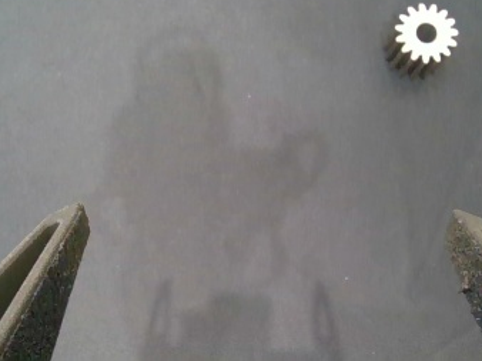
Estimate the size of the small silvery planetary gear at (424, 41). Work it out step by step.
Real span ≈ 4.2 cm
Endpoints: (396, 26), (450, 55)
Span in pixels = sqrt((450 - 396)^2 + (55 - 26)^2) = 61 px
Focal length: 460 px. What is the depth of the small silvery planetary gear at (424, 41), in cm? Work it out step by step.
Depth = focal length * real span / span in pixels = 460 * 4.2 / 61 = 31.7 cm
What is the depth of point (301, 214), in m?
0.329
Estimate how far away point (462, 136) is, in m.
0.334
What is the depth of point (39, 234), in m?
0.107
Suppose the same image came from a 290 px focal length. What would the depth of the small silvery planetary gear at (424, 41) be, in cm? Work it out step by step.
Depth = focal length * real span / span in pixels = 290 * 4.2 / 61 = 20.0 cm
